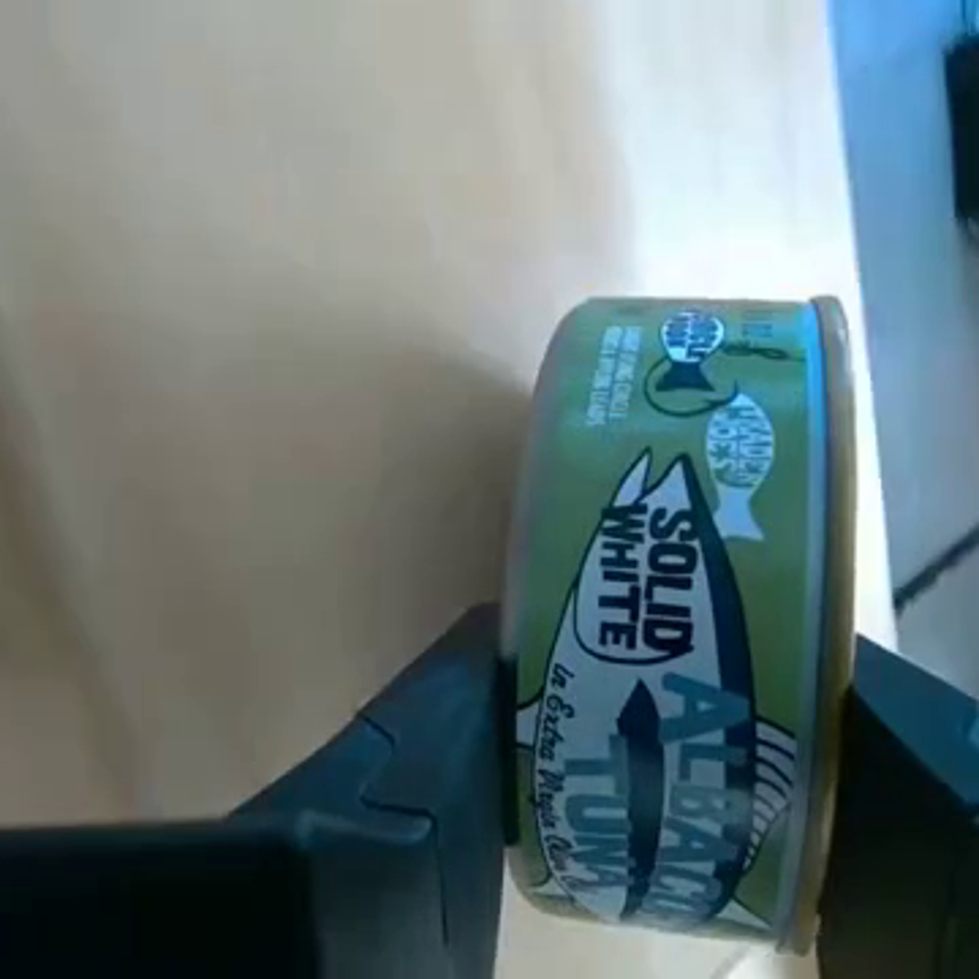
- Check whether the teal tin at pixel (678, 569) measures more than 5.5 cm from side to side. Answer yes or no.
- no
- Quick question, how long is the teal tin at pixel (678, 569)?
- Approximately 6.7 cm.
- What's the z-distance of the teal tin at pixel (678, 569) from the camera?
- Looks like 8.1 cm.
